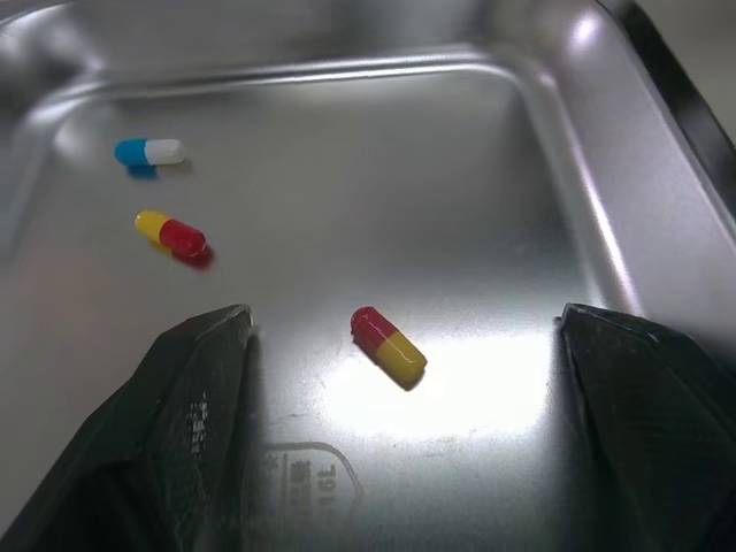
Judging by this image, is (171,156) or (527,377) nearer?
(527,377)

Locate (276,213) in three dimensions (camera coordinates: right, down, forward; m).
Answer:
(-0.028, -0.018, 0.125)

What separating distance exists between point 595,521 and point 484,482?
21 mm

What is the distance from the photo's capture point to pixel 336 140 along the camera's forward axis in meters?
0.14

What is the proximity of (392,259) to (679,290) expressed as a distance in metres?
0.07

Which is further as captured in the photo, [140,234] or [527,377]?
[140,234]

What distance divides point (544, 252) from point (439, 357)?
1.51 inches

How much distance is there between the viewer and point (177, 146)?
5.27 inches

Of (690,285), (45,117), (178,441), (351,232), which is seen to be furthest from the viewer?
(45,117)

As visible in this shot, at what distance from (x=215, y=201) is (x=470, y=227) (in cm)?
7.2

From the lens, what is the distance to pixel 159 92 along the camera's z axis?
0.487ft

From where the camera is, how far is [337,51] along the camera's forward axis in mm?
145

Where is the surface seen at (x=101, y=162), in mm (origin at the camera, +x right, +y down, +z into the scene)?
(-87, -37, 141)

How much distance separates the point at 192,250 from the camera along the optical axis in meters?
0.11

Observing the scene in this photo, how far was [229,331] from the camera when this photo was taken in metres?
0.09

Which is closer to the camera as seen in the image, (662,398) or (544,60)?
(662,398)

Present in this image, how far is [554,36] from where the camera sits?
0.436ft

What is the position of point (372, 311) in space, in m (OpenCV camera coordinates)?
(-0.001, 0.007, 0.102)

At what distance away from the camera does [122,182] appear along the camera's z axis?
0.447ft

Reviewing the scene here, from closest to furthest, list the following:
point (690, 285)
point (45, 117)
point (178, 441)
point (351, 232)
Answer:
point (178, 441) < point (690, 285) < point (351, 232) < point (45, 117)

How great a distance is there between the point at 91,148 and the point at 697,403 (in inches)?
6.73

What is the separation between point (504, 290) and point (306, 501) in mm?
64

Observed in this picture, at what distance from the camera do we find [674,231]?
0.326ft
